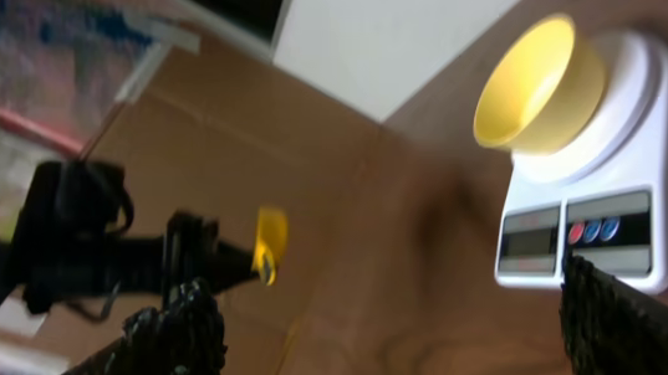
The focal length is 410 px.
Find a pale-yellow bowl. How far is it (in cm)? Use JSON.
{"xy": [557, 88], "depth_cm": 28.3}
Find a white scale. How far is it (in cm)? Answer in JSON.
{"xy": [591, 196], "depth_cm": 29.0}
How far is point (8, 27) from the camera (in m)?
0.896
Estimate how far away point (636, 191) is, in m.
0.259
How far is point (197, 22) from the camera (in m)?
1.064
